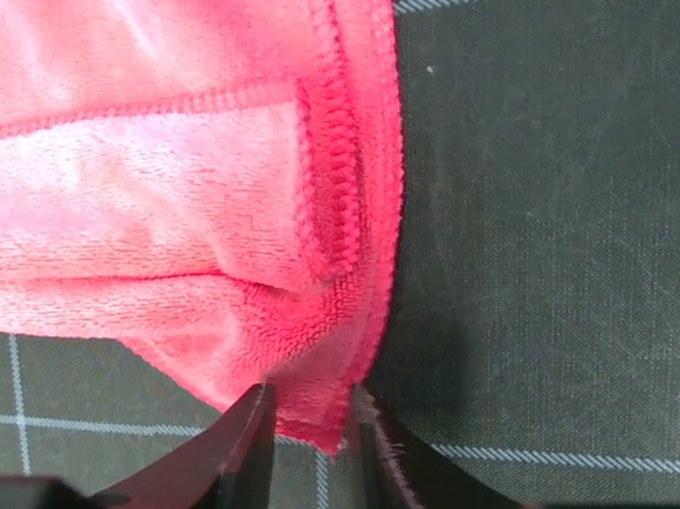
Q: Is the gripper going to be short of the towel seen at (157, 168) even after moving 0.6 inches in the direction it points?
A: Yes.
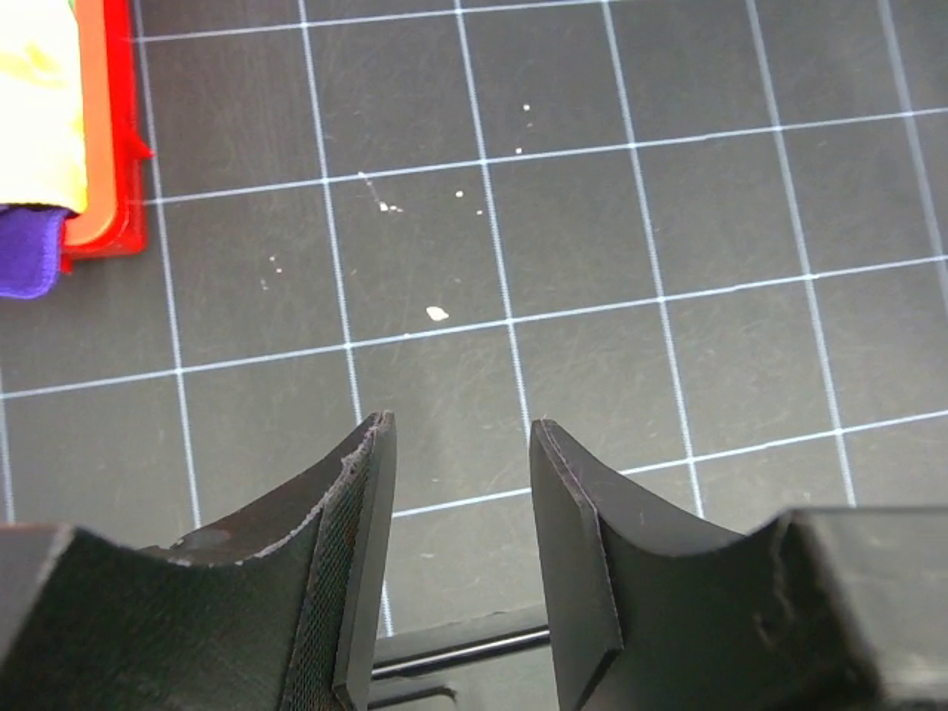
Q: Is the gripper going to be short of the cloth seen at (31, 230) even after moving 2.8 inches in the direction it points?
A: Yes.
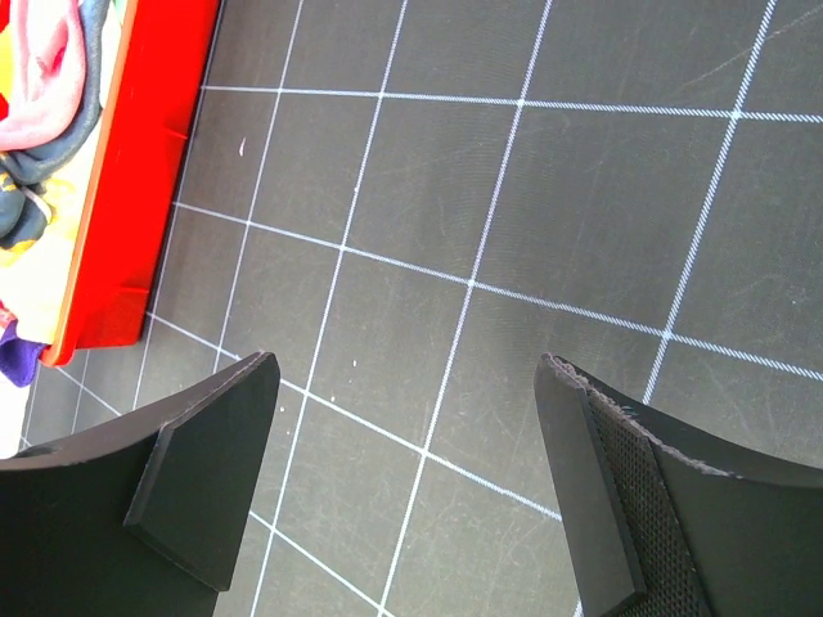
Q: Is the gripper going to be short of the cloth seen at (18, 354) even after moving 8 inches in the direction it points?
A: No.
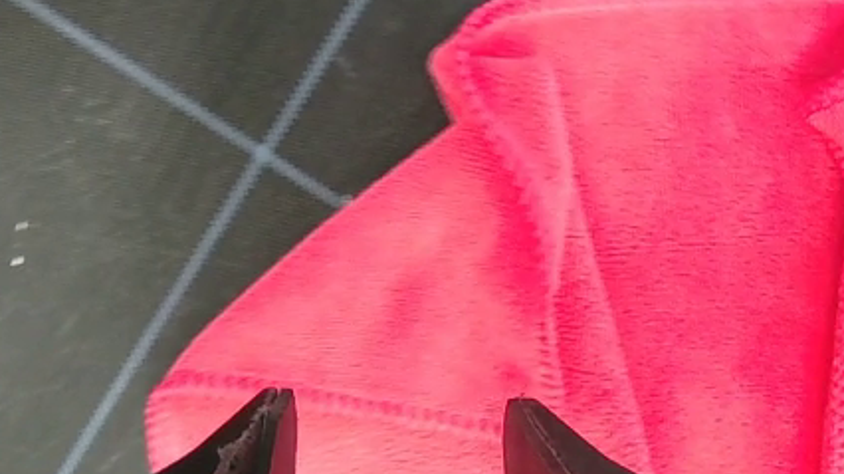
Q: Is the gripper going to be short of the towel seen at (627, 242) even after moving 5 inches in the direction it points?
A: No.
